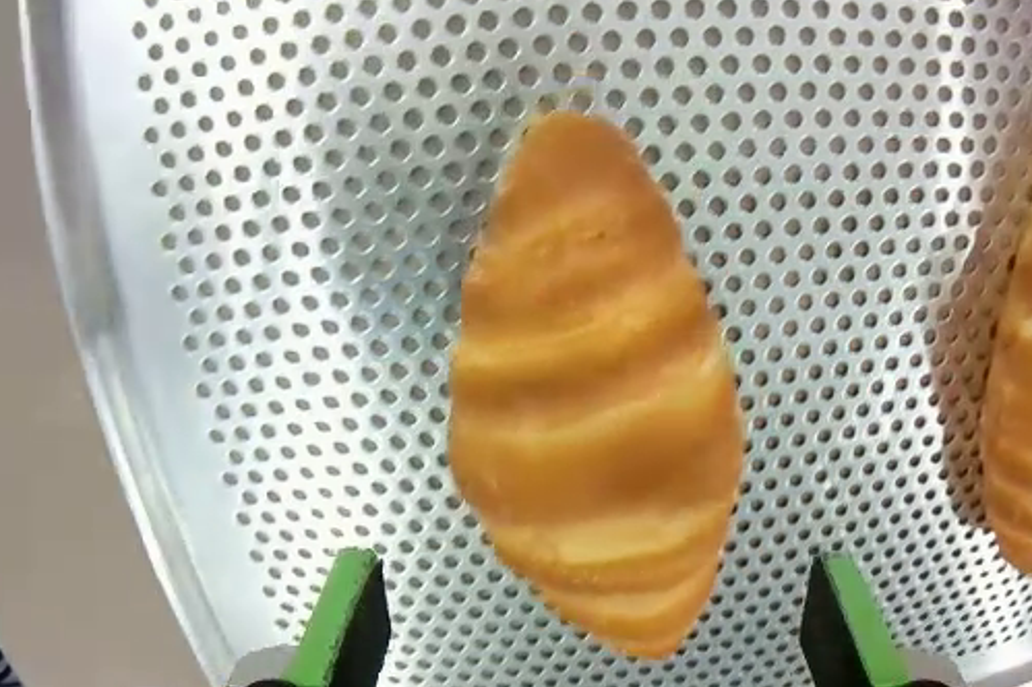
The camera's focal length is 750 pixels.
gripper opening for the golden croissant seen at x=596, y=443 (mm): 64
